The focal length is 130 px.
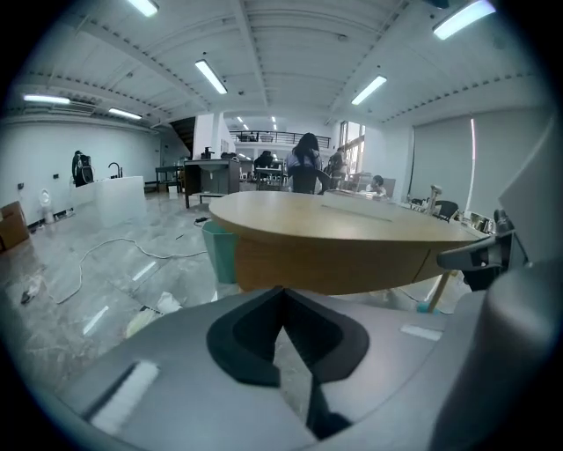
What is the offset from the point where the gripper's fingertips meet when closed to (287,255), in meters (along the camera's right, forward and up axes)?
(0.001, 0.066, 0.011)

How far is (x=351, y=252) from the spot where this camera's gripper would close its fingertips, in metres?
0.104

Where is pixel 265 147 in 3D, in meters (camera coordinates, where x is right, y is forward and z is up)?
(-0.757, 6.044, 3.764)

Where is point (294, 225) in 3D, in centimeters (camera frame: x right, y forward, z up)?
(1.9, 17.9, -0.3)

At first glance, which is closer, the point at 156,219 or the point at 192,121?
the point at 156,219

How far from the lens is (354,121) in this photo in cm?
325.9

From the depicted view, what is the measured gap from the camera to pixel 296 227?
174 millimetres

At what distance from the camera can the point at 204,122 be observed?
360.4cm

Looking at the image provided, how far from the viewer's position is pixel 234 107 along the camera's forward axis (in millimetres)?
3138

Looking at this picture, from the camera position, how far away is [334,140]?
5849mm

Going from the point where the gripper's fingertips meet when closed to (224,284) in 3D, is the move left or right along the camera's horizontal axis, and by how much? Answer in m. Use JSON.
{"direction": "left", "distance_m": 0.296}

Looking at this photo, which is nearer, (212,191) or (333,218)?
(333,218)

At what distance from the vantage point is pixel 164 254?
0.761m

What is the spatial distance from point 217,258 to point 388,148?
5.194 metres

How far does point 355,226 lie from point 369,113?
5.019 metres

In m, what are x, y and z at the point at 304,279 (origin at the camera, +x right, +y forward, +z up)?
(0.037, 0.193, -0.086)

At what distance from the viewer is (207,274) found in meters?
0.669

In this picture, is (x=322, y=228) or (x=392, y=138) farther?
(x=392, y=138)

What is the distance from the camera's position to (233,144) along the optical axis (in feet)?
20.118

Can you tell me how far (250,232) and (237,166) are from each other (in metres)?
2.180

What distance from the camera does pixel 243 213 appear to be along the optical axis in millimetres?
215

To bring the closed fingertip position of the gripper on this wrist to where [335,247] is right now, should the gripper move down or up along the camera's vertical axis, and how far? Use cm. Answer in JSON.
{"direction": "up", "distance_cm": 2.3}

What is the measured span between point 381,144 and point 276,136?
14.540ft

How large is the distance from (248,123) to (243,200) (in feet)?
23.114

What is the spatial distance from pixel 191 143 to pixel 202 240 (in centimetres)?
566.2

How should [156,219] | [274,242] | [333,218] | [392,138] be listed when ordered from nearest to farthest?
[274,242], [333,218], [156,219], [392,138]

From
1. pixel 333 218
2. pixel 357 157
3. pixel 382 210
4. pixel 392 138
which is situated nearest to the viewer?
pixel 333 218
